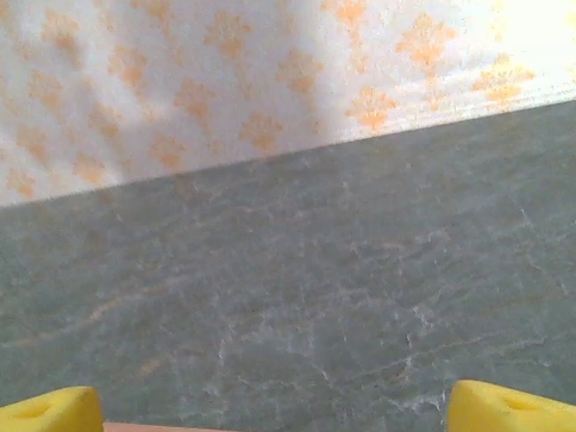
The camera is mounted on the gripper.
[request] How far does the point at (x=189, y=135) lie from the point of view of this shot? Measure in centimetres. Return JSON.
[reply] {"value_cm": 63.1}
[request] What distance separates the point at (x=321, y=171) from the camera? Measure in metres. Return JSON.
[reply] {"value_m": 0.540}
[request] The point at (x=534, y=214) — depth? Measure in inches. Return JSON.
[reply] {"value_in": 14.7}
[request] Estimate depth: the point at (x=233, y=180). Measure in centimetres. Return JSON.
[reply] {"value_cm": 59.2}
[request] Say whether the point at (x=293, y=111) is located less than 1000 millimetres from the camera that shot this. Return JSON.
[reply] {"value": true}
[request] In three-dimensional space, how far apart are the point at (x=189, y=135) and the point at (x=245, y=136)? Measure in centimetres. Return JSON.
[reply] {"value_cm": 7.9}
